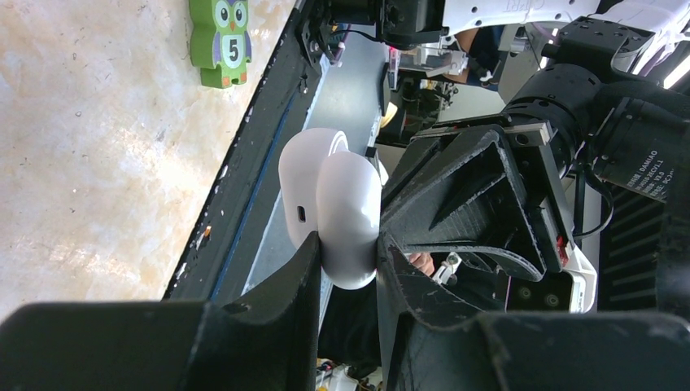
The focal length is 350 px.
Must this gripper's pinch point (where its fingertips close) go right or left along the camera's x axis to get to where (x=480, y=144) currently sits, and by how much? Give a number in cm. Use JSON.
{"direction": "right", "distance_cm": 6.2}

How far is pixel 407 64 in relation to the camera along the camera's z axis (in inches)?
42.72

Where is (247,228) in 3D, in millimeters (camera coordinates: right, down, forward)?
(-112, 36, 382)

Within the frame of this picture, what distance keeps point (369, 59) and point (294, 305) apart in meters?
0.742

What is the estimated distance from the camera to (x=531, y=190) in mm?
194

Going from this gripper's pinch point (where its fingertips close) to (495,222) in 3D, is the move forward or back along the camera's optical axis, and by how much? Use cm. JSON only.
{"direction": "forward", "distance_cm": 5.1}

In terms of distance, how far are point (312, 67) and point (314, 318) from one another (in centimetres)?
41.0

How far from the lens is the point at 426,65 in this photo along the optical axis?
1.051m

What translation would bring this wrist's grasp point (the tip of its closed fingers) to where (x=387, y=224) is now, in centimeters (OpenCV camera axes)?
(1.7, -0.6, 0.9)

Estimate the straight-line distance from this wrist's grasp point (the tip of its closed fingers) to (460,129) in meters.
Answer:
0.090

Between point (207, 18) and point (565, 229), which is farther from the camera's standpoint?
point (207, 18)

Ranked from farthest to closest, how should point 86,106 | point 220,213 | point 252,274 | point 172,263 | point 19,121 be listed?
point 252,274, point 220,213, point 172,263, point 86,106, point 19,121

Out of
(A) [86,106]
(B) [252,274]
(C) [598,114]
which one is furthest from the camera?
(B) [252,274]

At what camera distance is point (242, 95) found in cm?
32.8

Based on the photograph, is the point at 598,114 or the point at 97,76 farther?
the point at 598,114

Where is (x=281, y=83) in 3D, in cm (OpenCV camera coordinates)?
(-7.8, -12.5, 39.3)

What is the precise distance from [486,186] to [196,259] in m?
0.252

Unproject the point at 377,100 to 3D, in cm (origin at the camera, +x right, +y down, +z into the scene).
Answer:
(6.8, -24.5, 90.8)

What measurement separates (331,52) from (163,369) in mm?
509

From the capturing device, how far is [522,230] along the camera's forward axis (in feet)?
0.640

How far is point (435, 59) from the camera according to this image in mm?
1032

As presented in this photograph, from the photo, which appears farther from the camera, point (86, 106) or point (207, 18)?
point (207, 18)

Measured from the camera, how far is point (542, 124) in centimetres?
16.6

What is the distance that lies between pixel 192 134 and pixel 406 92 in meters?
6.190

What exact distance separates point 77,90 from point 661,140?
32.4cm

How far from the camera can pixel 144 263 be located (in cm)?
25.2

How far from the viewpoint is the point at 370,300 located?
104.6cm
